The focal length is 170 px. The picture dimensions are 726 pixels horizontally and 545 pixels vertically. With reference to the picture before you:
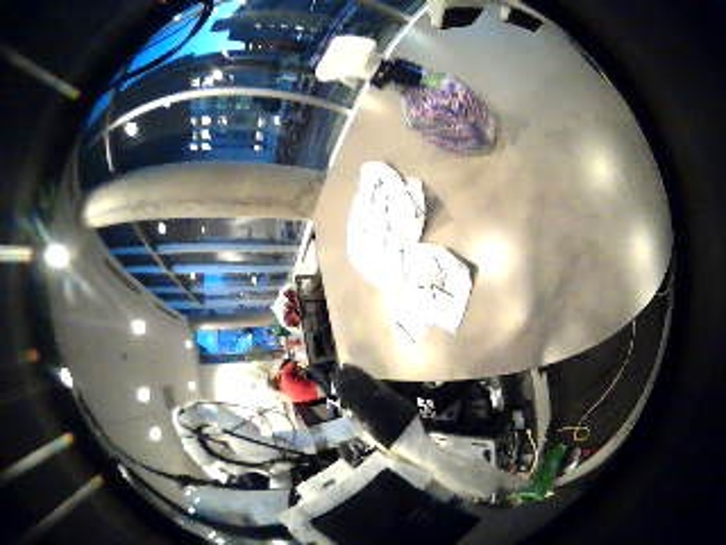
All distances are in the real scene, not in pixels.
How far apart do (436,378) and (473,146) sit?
0.42 m

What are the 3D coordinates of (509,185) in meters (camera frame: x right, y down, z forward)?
(0.216, -0.122, 0.184)

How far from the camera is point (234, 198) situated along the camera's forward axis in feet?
4.35

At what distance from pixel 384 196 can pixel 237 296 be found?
228.59 inches

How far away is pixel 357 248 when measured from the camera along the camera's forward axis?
17.18 inches

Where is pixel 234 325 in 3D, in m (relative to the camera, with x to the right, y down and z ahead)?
(-4.421, 1.991, 4.950)

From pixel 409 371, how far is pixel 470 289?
0.25 m

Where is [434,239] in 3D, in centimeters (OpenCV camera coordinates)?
(14.0, -5.6, 31.5)

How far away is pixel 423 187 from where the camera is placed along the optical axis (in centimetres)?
32.9

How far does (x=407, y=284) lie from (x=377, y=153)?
0.41 metres

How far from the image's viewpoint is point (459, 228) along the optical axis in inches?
10.52

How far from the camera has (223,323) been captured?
476.8 centimetres

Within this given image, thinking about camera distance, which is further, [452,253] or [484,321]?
[452,253]

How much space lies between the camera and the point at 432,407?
11.37 inches

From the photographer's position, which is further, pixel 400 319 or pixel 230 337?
pixel 230 337

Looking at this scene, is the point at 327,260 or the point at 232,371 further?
the point at 232,371

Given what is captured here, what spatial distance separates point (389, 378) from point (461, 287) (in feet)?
1.10

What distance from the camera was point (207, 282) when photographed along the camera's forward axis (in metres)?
3.68

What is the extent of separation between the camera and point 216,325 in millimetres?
4615

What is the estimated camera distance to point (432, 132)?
20.7 cm

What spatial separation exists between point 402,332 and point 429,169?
1.172ft

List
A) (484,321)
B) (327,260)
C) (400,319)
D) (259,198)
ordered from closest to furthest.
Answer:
1. (484,321)
2. (400,319)
3. (327,260)
4. (259,198)

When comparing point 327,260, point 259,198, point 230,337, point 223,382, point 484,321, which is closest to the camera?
point 484,321
